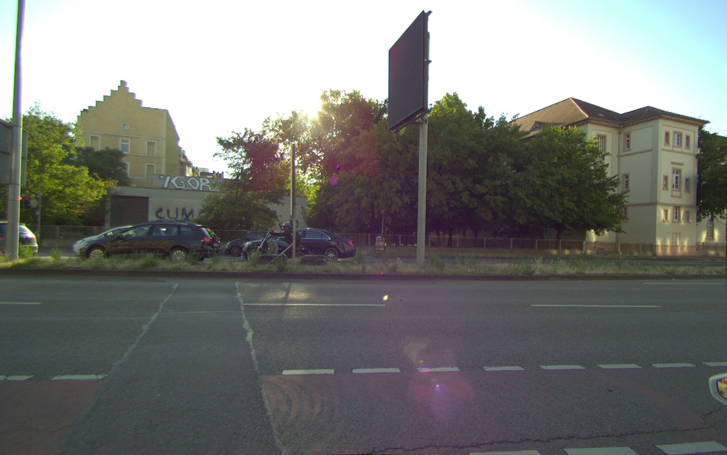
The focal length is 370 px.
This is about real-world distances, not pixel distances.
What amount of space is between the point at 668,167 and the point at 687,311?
3761 cm

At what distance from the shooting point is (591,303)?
765cm

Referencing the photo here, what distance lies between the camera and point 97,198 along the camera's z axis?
3292cm

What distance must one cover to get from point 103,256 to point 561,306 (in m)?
12.1

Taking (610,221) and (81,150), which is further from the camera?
(81,150)

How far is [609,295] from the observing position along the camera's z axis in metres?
8.79

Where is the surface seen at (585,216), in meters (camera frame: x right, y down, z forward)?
(17.64, -1.06, 30.03)

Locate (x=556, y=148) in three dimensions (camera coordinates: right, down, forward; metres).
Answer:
(16.00, -6.60, 31.32)

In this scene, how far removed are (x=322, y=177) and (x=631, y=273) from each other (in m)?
40.4

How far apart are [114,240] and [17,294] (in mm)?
6268

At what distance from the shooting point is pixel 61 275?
29.5 ft

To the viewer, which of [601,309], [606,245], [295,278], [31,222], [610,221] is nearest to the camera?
[601,309]

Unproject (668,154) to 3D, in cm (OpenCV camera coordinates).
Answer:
(2928, -702, 3608)

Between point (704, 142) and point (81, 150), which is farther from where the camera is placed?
point (81, 150)

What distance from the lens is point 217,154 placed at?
28.4 metres

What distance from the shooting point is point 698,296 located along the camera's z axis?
9075 millimetres

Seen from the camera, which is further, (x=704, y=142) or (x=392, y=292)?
(x=704, y=142)

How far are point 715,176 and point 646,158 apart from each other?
5.70 meters

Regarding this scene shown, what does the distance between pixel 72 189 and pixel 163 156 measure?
34433mm

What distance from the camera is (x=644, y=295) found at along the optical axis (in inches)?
343

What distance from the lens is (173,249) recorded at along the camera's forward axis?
36.9 ft

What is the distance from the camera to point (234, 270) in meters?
9.91

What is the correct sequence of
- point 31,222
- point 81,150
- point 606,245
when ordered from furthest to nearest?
1. point 81,150
2. point 606,245
3. point 31,222
